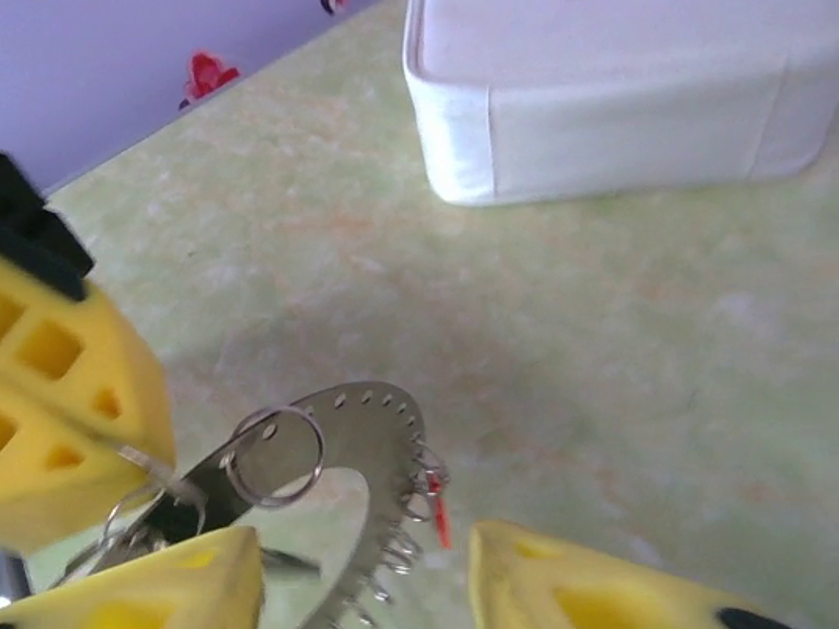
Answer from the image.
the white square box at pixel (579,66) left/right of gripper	right
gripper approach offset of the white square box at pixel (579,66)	30.6 centimetres
